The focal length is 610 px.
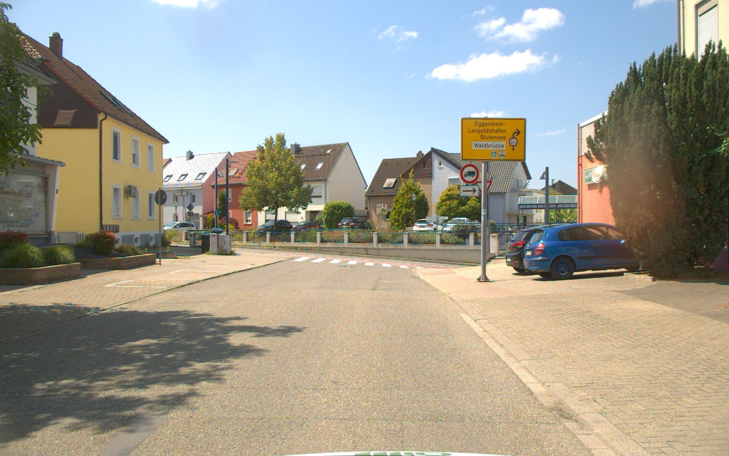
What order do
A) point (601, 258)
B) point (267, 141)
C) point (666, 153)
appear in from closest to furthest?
point (666, 153) < point (601, 258) < point (267, 141)

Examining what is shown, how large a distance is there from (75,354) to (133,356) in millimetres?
887

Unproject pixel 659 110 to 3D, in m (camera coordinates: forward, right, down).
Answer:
(14.17, 6.69, -2.50)

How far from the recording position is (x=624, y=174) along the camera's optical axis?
49.4 feet

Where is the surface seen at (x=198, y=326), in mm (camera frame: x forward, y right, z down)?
(9495, -2665, 1511)

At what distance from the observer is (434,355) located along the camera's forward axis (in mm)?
7362

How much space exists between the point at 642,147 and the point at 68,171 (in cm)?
2815

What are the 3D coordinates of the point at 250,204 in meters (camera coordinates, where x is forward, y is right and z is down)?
(54.45, -10.70, -1.68)

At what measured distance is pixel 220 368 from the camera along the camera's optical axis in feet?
21.3

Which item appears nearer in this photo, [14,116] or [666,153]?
[14,116]

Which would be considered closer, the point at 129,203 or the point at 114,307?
the point at 114,307

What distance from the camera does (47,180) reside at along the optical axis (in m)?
25.2

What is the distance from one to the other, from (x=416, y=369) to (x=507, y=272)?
15.7 meters

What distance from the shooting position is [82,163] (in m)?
32.0

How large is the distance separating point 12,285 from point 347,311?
1016 centimetres

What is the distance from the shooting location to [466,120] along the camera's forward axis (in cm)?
1863

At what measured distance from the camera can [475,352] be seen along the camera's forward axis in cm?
757

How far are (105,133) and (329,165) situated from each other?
152 feet

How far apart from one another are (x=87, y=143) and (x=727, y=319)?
31.0m

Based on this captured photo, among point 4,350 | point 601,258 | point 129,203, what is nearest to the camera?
point 4,350

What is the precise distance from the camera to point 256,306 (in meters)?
12.0

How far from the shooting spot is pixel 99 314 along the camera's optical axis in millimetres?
11506
